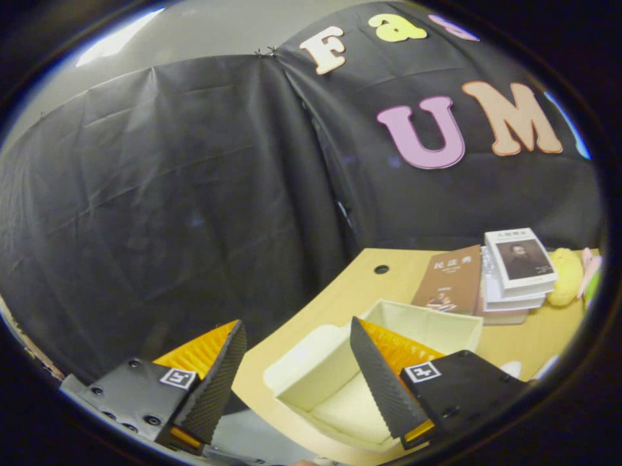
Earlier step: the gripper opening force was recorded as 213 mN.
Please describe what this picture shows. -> A two-fingered gripper with black and orange jaws is positioned before a wooden desk that holds a cream-coloured box, several books and a yellow plush-like object, with black fabric and large colourful letters behind it.
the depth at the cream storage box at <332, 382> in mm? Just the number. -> 290
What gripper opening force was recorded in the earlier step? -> 213 mN
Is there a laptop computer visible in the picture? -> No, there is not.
